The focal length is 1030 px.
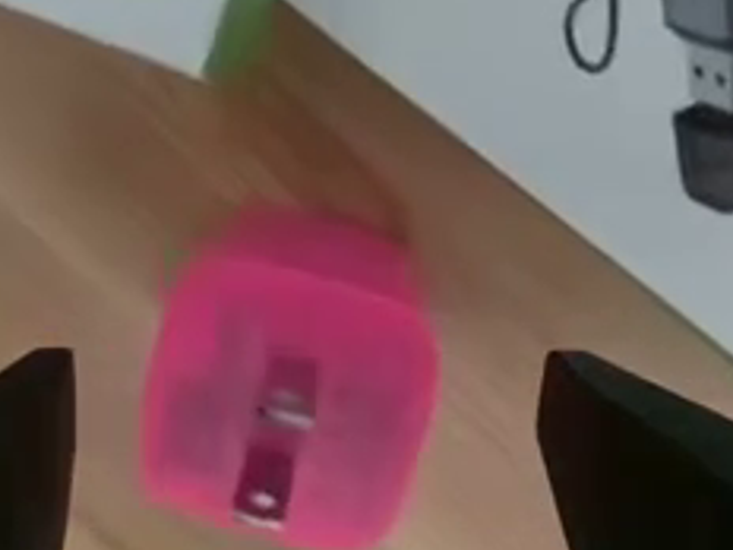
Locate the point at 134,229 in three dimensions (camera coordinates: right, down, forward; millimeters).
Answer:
(-37, -7, 157)

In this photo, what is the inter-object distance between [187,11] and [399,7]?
0.031 meters

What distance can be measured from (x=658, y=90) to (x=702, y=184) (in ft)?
0.045

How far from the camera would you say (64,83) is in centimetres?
15.2

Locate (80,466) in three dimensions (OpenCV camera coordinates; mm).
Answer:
(-48, 32, 168)

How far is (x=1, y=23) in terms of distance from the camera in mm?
149

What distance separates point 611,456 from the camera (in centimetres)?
9.5

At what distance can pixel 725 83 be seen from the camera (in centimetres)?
13.4

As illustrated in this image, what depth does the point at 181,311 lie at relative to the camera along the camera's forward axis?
0.121 m

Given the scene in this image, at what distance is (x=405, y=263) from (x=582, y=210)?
0.080ft

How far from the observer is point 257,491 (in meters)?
0.115

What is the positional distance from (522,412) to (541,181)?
0.042 meters

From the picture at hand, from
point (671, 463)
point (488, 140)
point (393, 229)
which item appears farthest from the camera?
point (393, 229)

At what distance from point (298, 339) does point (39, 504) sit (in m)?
0.040

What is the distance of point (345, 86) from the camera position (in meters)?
0.152

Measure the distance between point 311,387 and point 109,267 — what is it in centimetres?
5.2

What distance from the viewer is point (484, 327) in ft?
0.527

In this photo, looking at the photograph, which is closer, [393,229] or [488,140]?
[488,140]

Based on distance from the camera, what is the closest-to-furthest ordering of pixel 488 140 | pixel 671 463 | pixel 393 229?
pixel 671 463
pixel 488 140
pixel 393 229

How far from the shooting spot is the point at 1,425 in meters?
0.083

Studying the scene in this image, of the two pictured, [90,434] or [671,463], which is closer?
[671,463]

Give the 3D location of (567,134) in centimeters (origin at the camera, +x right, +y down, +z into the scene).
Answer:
(2.5, -1.8, 13.6)

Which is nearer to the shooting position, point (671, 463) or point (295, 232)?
point (671, 463)
